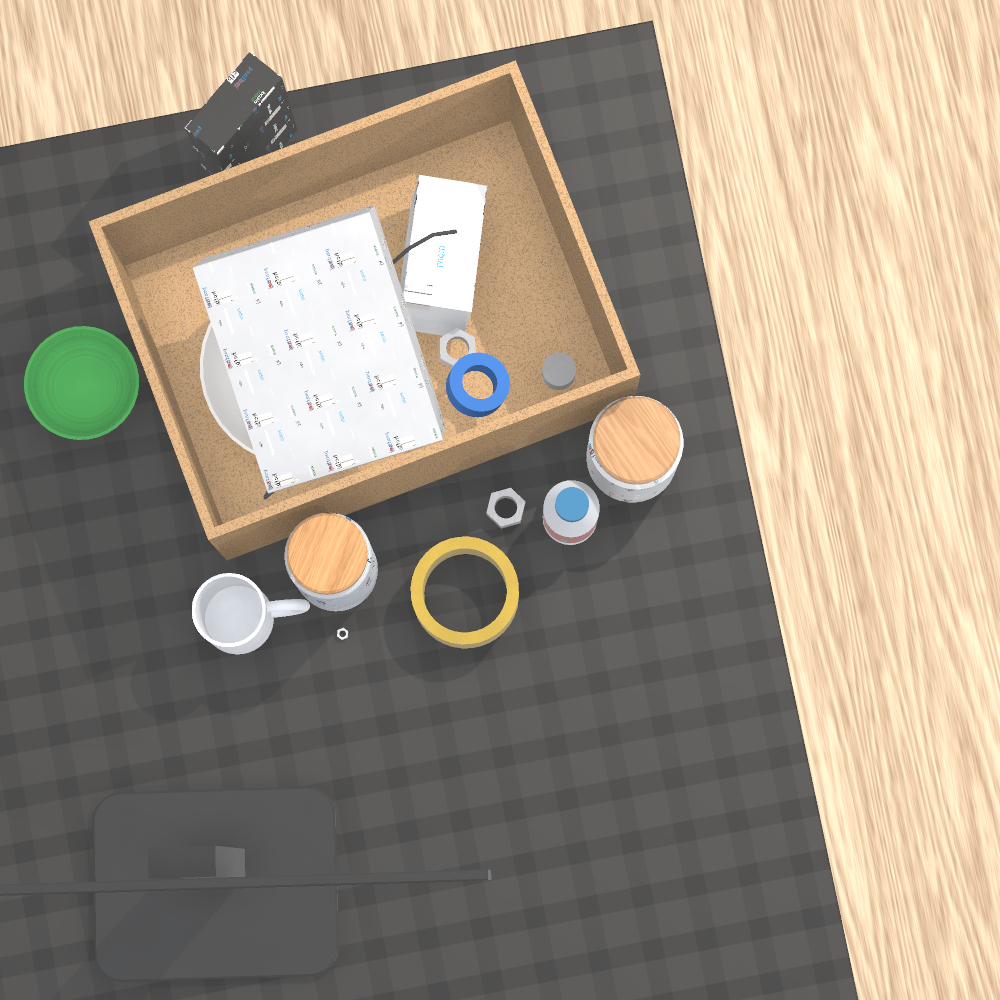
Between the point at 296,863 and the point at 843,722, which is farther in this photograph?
the point at 843,722

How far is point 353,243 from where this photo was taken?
8.473 feet

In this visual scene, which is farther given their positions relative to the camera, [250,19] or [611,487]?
[250,19]

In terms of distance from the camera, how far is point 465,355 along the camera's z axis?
2.715 m

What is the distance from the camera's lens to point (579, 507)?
2675 mm

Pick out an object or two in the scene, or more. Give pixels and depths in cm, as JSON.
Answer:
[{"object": "box", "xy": [242, 118], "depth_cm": 263.5}]

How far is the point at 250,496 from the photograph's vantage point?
2780 mm

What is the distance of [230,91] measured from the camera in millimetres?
2638

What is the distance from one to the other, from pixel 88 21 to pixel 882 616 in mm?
1227

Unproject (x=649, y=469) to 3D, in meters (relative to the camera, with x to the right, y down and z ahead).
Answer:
(0.132, -0.027, 2.663)

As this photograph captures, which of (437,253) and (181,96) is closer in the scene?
(437,253)

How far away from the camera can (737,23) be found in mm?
3761

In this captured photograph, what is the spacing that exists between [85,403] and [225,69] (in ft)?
3.497

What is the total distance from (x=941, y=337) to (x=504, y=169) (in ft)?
3.441

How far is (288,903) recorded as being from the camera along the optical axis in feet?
8.945

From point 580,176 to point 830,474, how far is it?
0.970 meters

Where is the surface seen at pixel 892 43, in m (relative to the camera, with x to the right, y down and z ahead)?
(0.487, -0.567, 3.757)

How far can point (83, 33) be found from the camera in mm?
3764
